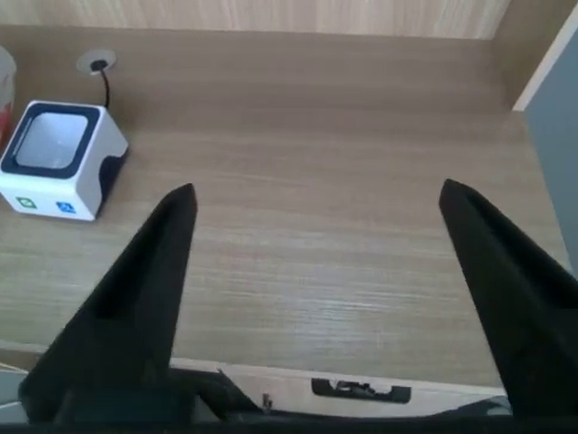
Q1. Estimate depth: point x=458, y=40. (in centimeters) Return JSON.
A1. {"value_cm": 57.2}

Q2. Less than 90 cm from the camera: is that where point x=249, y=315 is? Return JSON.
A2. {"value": true}

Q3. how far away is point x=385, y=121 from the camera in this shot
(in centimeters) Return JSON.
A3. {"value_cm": 49.3}

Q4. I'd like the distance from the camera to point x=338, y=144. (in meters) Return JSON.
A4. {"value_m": 0.476}

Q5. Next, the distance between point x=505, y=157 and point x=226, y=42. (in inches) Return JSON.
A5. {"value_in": 16.3}

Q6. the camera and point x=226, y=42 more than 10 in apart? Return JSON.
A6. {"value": true}

